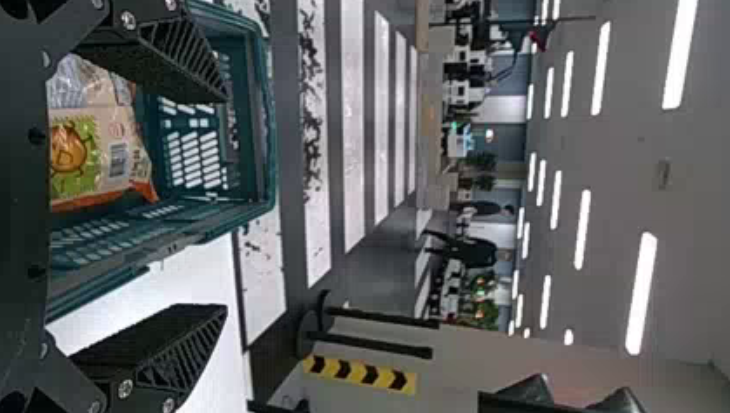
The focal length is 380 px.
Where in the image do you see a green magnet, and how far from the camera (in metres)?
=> The camera can't see the green magnet from here.
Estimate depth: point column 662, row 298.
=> Roughly 3.25 meters.
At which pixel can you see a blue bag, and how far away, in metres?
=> No blue bag in view, so I can't say.
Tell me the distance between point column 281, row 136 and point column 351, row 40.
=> Roughly 1.42 meters.
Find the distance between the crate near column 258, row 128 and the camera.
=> Roughly 0.41 meters.
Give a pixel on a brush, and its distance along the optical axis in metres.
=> I can't see the brush here.
